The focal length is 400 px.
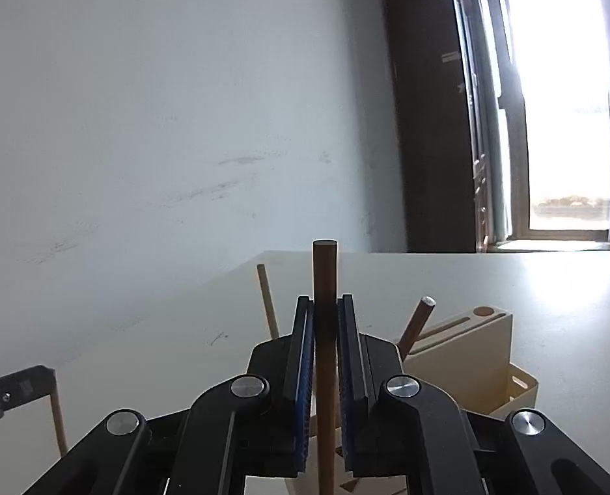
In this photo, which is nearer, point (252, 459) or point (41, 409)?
point (252, 459)

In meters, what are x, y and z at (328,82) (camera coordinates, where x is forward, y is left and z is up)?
(1.581, -0.093, 0.693)

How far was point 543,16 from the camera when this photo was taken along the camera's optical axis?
2353mm

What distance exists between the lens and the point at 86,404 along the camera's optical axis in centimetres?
50.6

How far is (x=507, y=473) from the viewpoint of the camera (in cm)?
6.2

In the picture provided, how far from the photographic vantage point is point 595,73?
225.8 cm

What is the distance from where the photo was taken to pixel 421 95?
6.918 feet

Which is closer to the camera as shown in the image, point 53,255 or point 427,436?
point 427,436

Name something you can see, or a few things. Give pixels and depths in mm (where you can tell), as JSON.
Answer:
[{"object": "dark brown chopstick", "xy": [327, 473]}, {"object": "holder", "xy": [482, 343], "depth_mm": 289}]

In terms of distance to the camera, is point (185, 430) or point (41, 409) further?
point (41, 409)

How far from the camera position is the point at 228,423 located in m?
0.07

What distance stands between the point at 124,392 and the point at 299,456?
572 millimetres

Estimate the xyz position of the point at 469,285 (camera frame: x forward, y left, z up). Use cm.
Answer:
(73.5, -31.9, -7.9)

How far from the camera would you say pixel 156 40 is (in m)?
0.87

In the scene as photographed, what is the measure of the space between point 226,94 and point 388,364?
3.751 ft

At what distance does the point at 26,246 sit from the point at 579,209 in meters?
3.46

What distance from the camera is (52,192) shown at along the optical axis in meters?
0.70

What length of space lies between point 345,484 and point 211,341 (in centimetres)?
50.4
